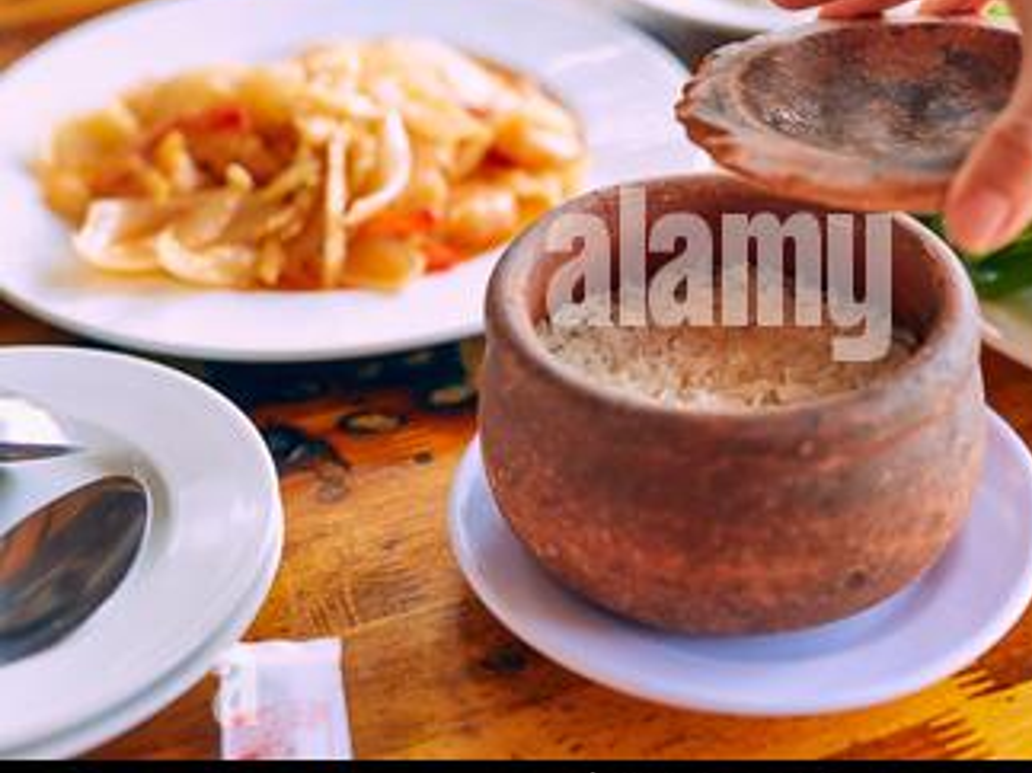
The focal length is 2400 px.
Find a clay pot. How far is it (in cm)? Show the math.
Location: (736, 471)
Edges: (480, 439), (979, 464)
Span in pixels = sqrt((979 - 480)^2 + (464 - 439)^2) = 500 px
Real span: about 12.3 cm
Distance from the camera = focal length * real span / span in pixels = 2400 * 12.3 / 500 = 59.0 cm
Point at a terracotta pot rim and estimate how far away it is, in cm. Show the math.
Location: (768, 416)
Edges: (487, 308), (972, 346)
Span in pixels = sqrt((972 - 487)^2 + (346 - 308)^2) = 486 px
Real span: about 12.3 cm
Distance from the camera = focal length * real span / span in pixels = 2400 * 12.3 / 486 = 60.7 cm
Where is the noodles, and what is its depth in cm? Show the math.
Location: (311, 167)
Edges: (43, 186), (579, 142)
Span in pixels = sqrt((579 - 43)^2 + (186 - 142)^2) = 538 px
Real span: about 19.2 cm
Distance from the camera = focal length * real span / span in pixels = 2400 * 19.2 / 538 = 85.7 cm
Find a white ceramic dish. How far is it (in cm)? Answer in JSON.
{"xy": [790, 656], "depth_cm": 61.1}
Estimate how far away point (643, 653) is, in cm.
60.4
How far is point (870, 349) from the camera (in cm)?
63.5
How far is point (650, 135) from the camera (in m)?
0.883
